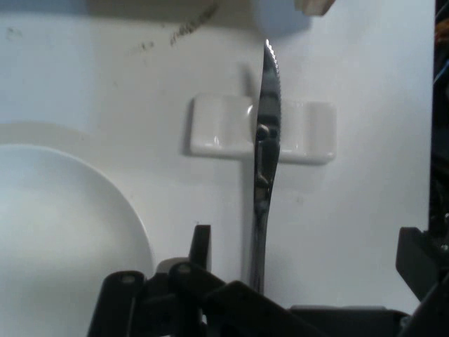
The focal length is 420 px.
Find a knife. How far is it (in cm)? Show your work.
Pixel: (266, 140)
Edge pixels: (254, 167), (277, 168)
Span in the image = √((277 - 254)² + (168 - 167)²) = 23 px
Physical span ≈ 1.5 cm
Distance = focal length · physical span / span in the image = 420 · 1.5 / 23 = 27.4 cm
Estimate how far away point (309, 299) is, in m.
0.298
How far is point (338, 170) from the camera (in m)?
0.307
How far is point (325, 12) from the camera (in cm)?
29.6
